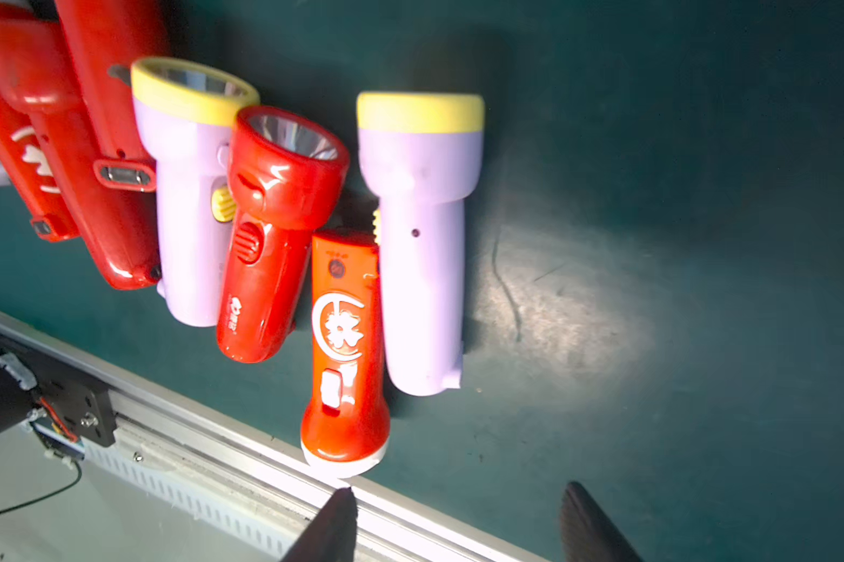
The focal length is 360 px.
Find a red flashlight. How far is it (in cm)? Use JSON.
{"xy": [287, 169], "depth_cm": 14.1}
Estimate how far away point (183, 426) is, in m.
0.30
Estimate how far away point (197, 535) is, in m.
0.36
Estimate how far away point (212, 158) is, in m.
0.16
